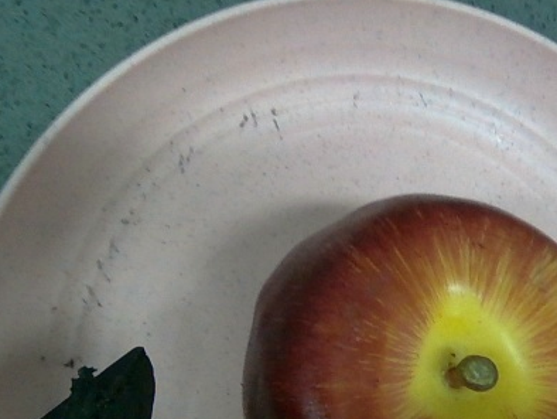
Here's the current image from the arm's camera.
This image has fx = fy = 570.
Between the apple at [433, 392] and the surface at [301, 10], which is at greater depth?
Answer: The surface at [301, 10]
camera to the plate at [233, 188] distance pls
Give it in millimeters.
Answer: About 170 millimeters
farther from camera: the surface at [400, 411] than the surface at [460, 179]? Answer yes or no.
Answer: No
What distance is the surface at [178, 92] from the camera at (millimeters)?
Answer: About 163 millimeters
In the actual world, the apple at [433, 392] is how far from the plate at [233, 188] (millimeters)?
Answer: About 96 millimeters
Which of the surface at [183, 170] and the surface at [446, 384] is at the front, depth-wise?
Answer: The surface at [446, 384]
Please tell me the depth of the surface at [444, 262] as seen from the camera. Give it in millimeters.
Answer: About 98 millimeters
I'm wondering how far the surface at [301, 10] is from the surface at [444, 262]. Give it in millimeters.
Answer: About 99 millimeters
